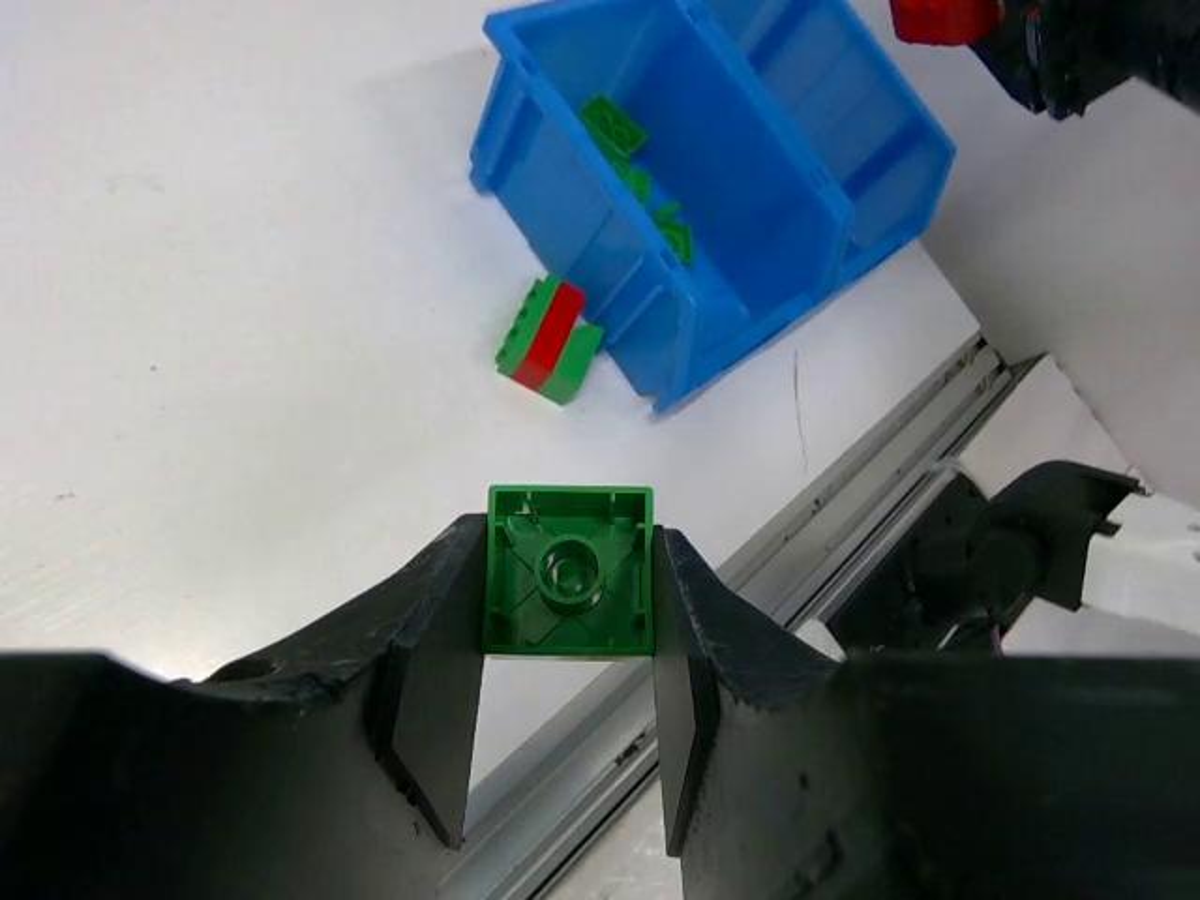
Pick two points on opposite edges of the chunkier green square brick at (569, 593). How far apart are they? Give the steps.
True span ≈ 3.2 cm
Edge pixels: (569, 488), (569, 655)
Apparent span = 655 − 488 = 167 px
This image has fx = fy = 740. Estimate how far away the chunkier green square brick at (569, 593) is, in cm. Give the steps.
Depth = focal length × true span ÷ apparent span = 740 × 3.2 ÷ 167 = 14.2 cm
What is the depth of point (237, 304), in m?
0.413
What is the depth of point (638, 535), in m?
0.145
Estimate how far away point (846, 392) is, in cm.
58.5
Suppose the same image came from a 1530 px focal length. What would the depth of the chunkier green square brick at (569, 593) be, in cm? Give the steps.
Depth = focal length × true span ÷ apparent span = 1530 × 3.2 ÷ 167 = 29.3 cm
